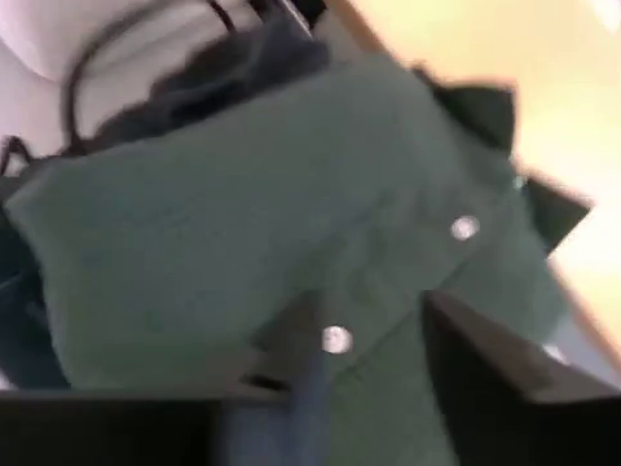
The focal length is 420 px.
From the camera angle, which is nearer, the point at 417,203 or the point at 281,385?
the point at 281,385

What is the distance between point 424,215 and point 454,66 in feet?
1.152

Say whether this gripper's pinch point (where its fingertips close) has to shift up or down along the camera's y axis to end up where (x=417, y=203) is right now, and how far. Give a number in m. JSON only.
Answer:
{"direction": "up", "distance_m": 0.032}

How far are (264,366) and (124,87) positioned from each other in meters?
0.308

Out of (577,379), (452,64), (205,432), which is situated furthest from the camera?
(452,64)

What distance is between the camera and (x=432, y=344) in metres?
0.094

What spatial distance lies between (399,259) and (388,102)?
7.3cm

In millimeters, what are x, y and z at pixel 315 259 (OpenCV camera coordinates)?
(2, 11, 167)

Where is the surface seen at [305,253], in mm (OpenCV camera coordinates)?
(-2, 8, 167)

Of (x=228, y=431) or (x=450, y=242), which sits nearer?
(x=228, y=431)

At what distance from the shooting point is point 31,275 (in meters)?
0.199

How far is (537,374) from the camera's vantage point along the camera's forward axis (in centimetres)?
6.1

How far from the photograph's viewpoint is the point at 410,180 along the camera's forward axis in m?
0.183

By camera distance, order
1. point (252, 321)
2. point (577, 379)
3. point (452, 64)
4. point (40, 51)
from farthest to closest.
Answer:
1. point (452, 64)
2. point (40, 51)
3. point (252, 321)
4. point (577, 379)

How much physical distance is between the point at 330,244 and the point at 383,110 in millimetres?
68

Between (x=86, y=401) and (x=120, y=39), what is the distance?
351mm

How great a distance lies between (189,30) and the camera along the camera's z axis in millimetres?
353

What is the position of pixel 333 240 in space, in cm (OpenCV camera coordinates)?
(0.9, 0.3, 17.0)

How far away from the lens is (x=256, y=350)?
0.233 ft

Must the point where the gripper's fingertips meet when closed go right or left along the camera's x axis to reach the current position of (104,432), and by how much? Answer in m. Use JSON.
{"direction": "left", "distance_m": 0.033}

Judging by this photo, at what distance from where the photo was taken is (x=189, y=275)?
15.4cm

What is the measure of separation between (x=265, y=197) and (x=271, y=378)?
0.112m

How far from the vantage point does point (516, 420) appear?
0.060 meters

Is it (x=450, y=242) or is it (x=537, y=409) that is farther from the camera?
(x=450, y=242)

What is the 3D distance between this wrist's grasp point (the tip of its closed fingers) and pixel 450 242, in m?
0.085

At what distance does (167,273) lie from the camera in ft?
0.502

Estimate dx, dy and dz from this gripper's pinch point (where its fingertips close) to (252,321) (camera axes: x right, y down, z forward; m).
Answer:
(-0.037, 0.014, 0.048)
